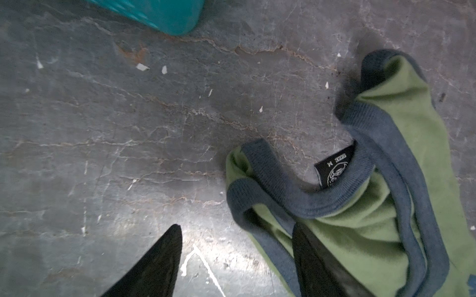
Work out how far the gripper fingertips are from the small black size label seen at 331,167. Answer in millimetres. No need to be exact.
98

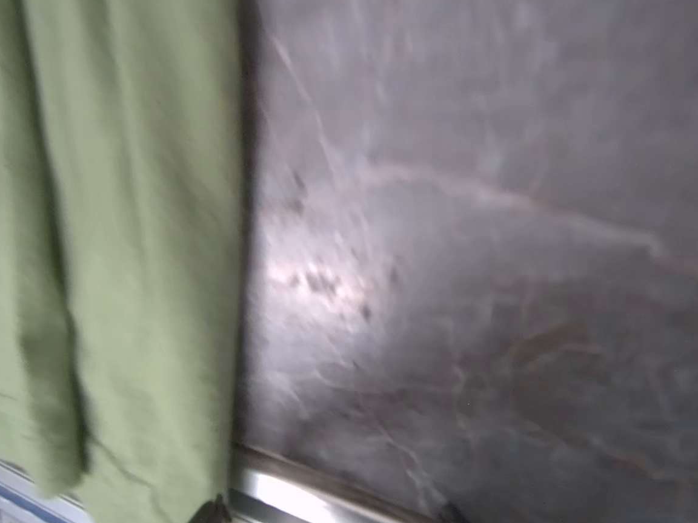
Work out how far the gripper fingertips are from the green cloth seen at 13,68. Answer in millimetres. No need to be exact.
122

